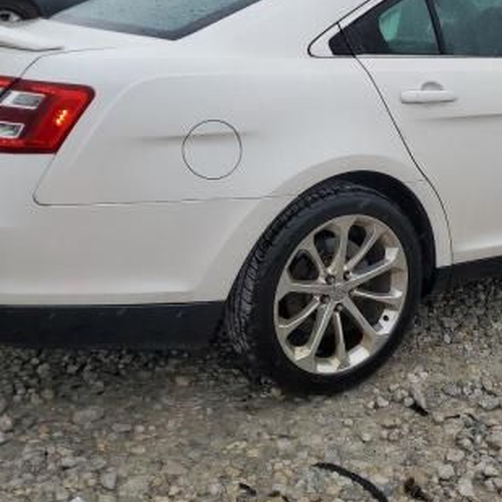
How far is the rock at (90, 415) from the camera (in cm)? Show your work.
Edge pixels: (73, 422), (103, 410)
Physical size: about 10.5 cm
Size in the image = sqrt((103 - 73)^2 + (422 - 410)^2) = 32 px
Focal length: about 870 px
Distance = focal length * physical size / size in the image = 870 * 10.5 / 32 = 285.5 cm
